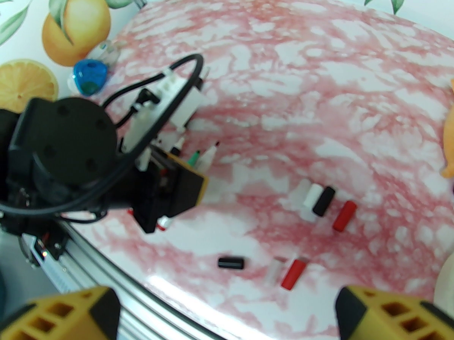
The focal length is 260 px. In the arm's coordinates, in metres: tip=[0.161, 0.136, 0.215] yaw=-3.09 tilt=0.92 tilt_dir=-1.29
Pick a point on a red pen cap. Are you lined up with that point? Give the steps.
Red pen cap: at (348, 210)
Where the gripper would land if it went straight down: (282, 291)
Gap right in the picture ≈ 0.089 m
Gap up in the picture ≈ 0.089 m
Picture right, in the arm's axes = (cos(yaw), sin(yaw)) = (cos(-3.09), sin(-3.09)) = (-0.999, -0.052)
Picture up, in the arm's axes = (-sin(yaw), cos(yaw)) = (0.052, -0.999)
Move = gap right × picture right + gap up × picture up = 0.089 × (-0.999, -0.052) + 0.089 × (0.052, -0.999) = (-0.084, -0.094) m
Target = tip + move = (0.161, 0.136) + (-0.084, -0.094) = (0.077, 0.042) m
Length of the move = √((-0.084)² + (-0.094)²) = 0.126 m
Lined up (within 0.02 m)? 0.126 ≥ 0.02, so no
